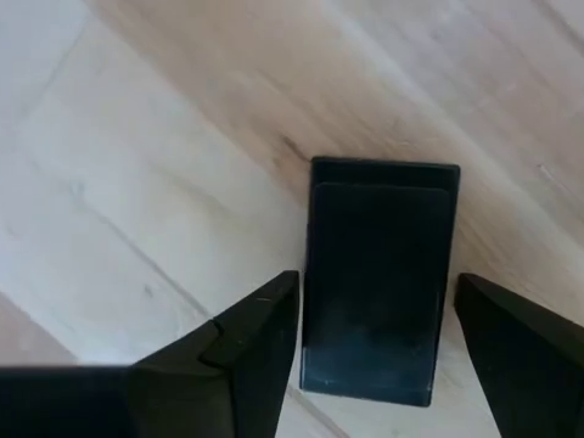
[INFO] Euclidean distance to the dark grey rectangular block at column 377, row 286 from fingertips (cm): 0.7
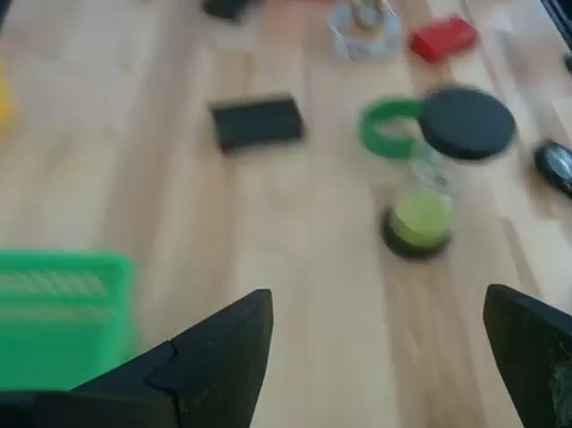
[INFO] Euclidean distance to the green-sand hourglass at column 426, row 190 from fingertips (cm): 14.1
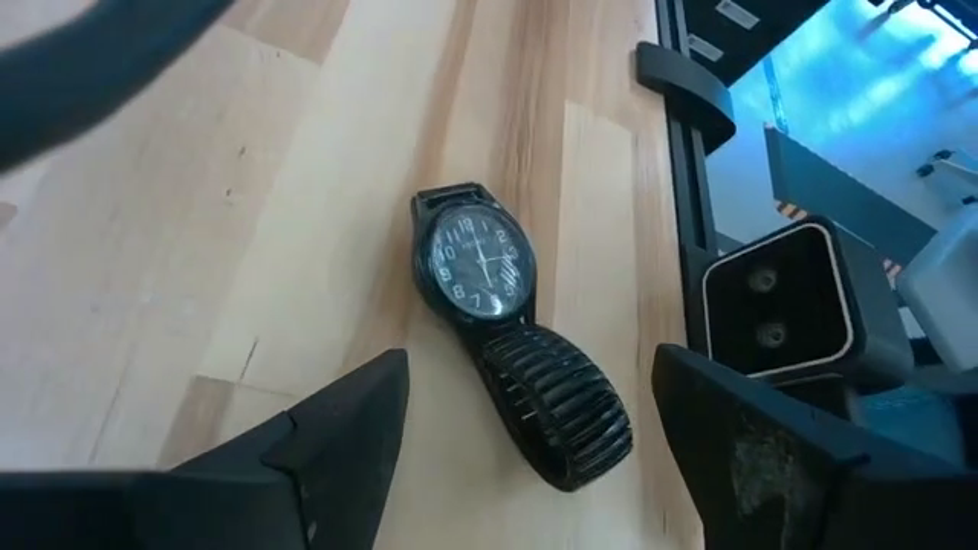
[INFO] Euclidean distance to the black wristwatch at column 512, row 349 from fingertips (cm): 1.4
